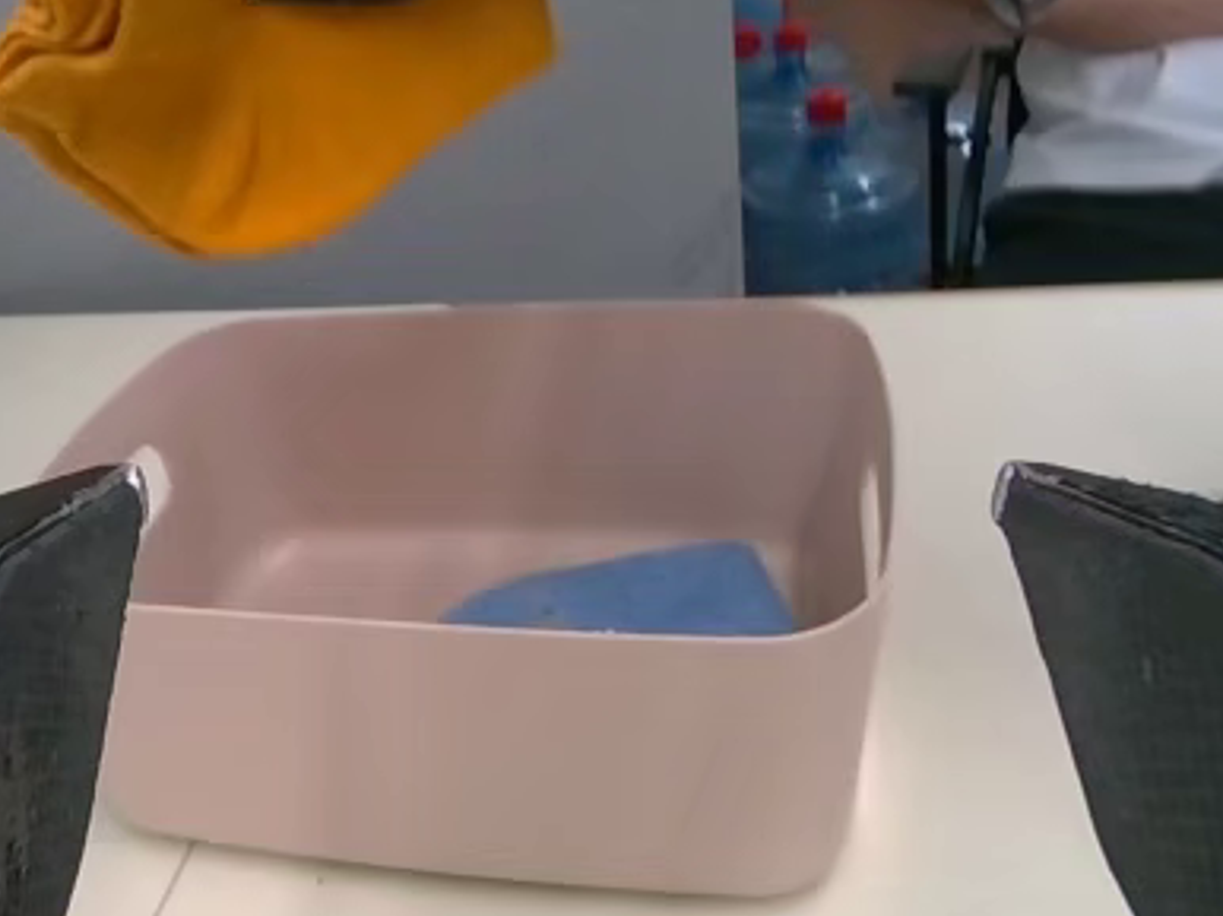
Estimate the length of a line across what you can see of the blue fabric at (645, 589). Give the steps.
True size ≈ 9.2 cm
Endpoints: (489, 589), (777, 589)
Size in the image = 777 - 489 = 288 px
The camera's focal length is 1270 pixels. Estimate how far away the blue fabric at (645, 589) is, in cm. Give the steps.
Distance = focal length * true size / size in the image = 1270 * 9.2 / 288 = 40.6 cm
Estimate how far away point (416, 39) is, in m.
0.257
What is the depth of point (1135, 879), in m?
0.084
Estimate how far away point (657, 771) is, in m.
0.293
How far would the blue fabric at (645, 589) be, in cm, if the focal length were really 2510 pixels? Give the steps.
Distance = focal length * true size / size in the image = 2510 * 9.2 / 288 = 80.2 cm
